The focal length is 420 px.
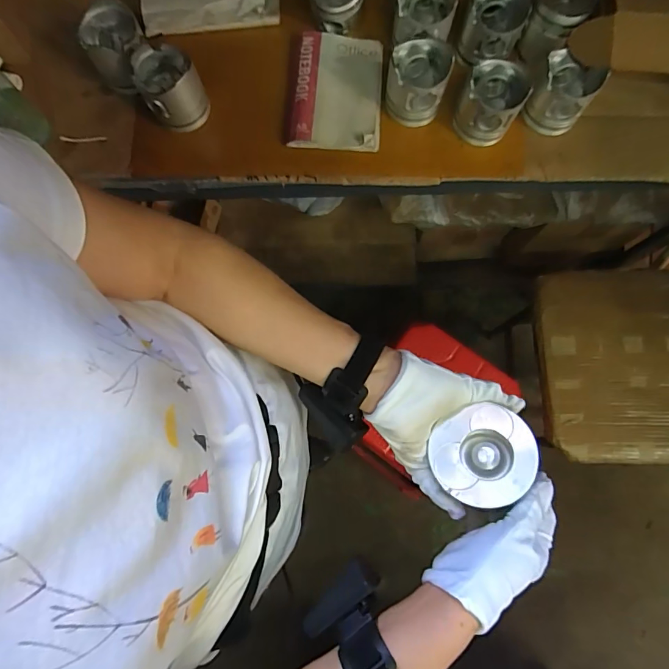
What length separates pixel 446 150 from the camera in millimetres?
672

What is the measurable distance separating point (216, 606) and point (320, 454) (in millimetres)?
892

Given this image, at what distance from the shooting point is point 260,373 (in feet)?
1.267

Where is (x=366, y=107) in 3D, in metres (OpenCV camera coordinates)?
(0.050, -0.354, 0.658)

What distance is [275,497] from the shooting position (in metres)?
0.358

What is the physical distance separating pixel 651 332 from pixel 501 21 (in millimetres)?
629

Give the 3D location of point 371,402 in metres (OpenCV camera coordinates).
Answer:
(0.031, 0.057, 0.351)

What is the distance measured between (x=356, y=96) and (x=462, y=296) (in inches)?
30.08

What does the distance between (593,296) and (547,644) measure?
96.6cm

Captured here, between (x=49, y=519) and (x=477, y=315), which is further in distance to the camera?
(x=477, y=315)

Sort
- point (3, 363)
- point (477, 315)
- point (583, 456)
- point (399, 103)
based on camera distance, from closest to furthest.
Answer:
1. point (3, 363)
2. point (399, 103)
3. point (583, 456)
4. point (477, 315)

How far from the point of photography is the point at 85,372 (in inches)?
7.20

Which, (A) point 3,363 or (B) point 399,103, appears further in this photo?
(B) point 399,103

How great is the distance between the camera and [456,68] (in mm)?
678

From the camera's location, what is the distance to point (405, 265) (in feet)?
3.794

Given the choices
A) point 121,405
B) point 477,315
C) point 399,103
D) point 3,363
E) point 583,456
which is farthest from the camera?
point 477,315

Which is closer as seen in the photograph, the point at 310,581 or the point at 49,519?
the point at 49,519

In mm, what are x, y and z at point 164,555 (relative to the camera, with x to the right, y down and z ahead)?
(-83, 108, 206)

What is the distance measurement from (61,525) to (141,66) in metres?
0.710

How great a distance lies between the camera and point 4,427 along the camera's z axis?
157 millimetres

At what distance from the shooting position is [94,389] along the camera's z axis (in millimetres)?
185

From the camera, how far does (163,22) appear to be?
0.702 m

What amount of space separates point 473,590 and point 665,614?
1285 mm
